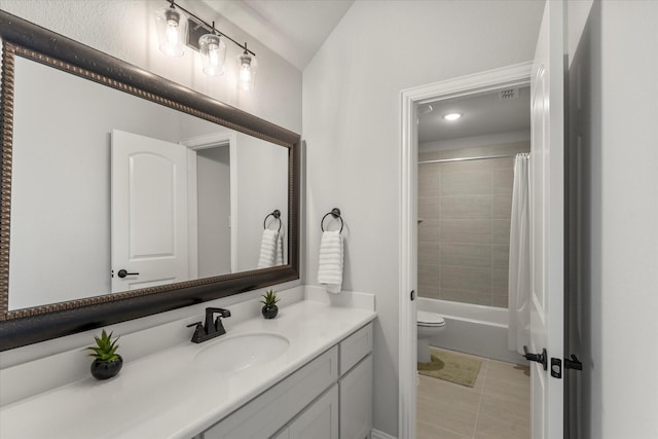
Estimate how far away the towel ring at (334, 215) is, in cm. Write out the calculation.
Endpoints: (340, 209), (340, 232)
True size ≈ 14.5 cm
Size in the image = 232 - 209 = 23 px
Focal length ≈ 310 px
Depth = focal length * true size / size in the image = 310 * 14.5 / 23 = 195.4 cm
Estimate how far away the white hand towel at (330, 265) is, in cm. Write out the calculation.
Endpoints: (334, 230), (331, 292)
True size ≈ 38.3 cm
Size in the image = sqrt((334 - 331)^2 + (292 - 230)^2) = 62 px
Depth = focal length * true size / size in the image = 310 * 38.3 / 62 = 191.5 cm
